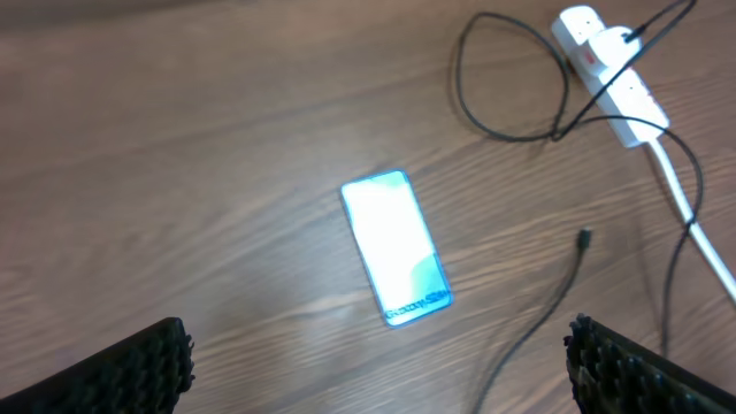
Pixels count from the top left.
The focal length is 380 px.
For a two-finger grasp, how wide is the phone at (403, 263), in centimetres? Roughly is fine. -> Roughly 8 centimetres
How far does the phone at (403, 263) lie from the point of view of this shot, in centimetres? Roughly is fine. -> Roughly 39 centimetres
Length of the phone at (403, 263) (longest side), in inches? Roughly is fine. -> Roughly 6 inches
